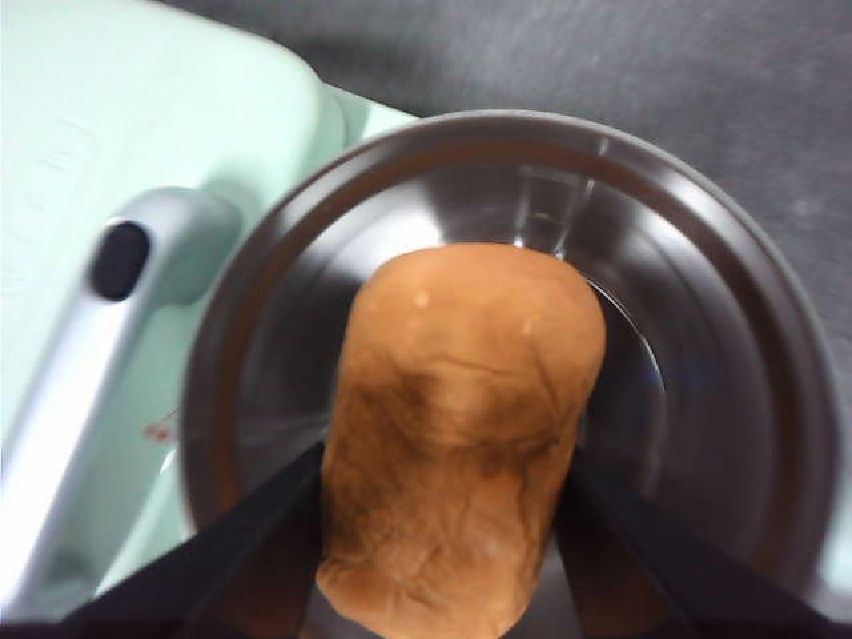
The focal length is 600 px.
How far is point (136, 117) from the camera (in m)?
0.20
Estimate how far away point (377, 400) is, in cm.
10.2
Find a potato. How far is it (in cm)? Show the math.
Pixel: (458, 427)
Edge pixels: (331, 413), (568, 470)
Size in the image = √((568 - 331)² + (470 - 413)²) = 244 px
True size ≈ 4.3 cm
Distance from the camera = focal length · true size / size in the image = 600 · 4.3 / 244 = 10.6 cm
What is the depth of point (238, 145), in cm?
19.8
